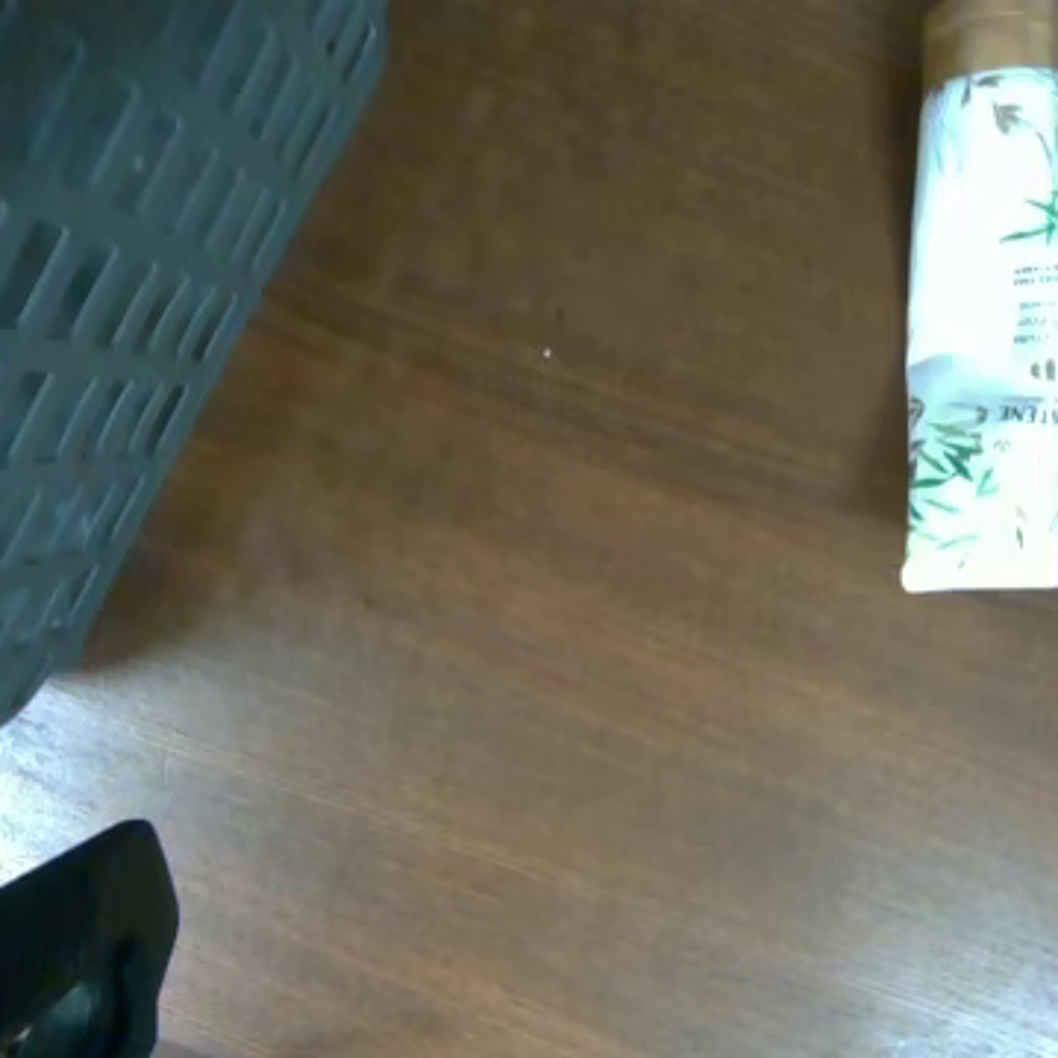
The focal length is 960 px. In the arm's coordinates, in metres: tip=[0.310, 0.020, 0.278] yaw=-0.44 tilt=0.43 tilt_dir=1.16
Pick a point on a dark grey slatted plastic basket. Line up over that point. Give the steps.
Dark grey slatted plastic basket: at (16, 174)
Spot straight below the gripper: (660, 594)
Error right in the picture ≈ -0.134 m
Error up in the picture ≈ 0.105 m
Picture right, in the arm's axes = (cos(yaw), sin(yaw)) = (cos(-0.44), sin(-0.44)) = (0.905, -0.426)
Picture up, in the arm's axes = (-sin(yaw), cos(yaw)) = (0.426, 0.905)
Move = error right · picture right + error up · picture up = -0.134 · (0.905, -0.426) + 0.105 · (0.426, 0.905) = (-0.077, 0.152) m
New position = tip + move = (0.310, 0.020) + (-0.077, 0.152) = (0.233, 0.172) m
Distance to move = √((-0.077)² + 0.152²) = 0.170 m
Already lined up (within 0.02 m)? 0.170 ≥ 0.02, so no
